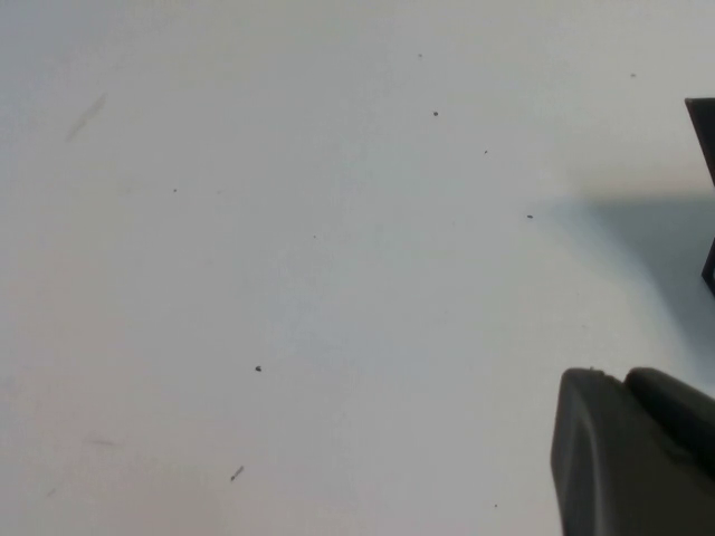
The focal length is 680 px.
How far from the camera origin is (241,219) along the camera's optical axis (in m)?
0.356

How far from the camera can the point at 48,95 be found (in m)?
0.466

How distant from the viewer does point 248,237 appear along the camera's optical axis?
345 millimetres

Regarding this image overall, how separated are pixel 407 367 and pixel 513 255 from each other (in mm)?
87

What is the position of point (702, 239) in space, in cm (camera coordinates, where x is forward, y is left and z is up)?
(32.9, -16.7, 2.1)

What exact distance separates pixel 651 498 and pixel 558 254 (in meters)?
0.267

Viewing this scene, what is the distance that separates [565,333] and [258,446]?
0.136 metres

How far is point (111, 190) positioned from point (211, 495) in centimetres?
20.8

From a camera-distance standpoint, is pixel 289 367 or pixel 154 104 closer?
pixel 289 367

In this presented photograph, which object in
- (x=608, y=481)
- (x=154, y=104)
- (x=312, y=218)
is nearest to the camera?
(x=608, y=481)

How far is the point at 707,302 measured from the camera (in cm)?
29.8

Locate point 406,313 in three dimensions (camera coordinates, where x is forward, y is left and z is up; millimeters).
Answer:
(301, -23, -13)

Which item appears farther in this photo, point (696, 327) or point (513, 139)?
point (513, 139)

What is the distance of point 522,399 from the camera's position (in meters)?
0.264

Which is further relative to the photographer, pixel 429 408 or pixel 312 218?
pixel 312 218

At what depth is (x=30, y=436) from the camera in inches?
10.30

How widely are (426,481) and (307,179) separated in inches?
7.78

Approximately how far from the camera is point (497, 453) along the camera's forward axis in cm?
24.7

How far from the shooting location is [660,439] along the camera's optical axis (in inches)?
3.33

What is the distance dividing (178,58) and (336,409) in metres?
0.339

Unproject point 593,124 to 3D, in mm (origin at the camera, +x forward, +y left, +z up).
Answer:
(410, -144, 95)

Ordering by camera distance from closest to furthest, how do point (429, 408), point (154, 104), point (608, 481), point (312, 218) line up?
point (608, 481) → point (429, 408) → point (312, 218) → point (154, 104)

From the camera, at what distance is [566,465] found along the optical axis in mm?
110
